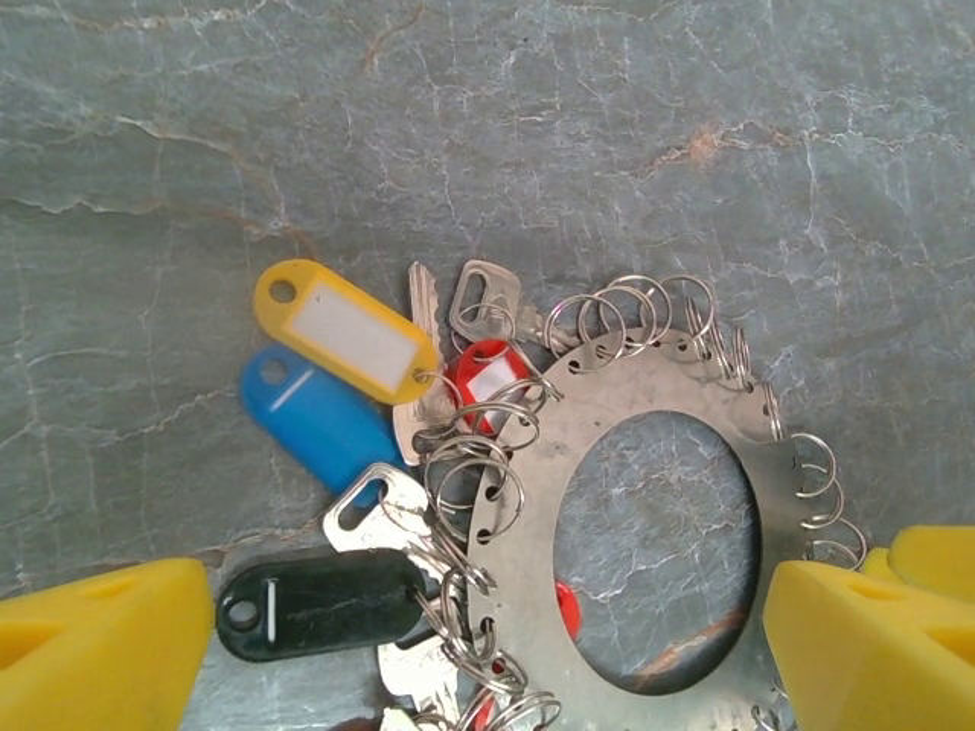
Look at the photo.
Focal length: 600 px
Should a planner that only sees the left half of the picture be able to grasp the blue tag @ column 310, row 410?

yes

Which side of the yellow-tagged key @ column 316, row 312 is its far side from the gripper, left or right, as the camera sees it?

left

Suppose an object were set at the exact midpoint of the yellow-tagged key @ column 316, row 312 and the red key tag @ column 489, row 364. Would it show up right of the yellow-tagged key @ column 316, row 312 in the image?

yes

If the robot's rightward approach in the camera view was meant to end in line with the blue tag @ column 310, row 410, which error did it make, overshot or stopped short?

overshot

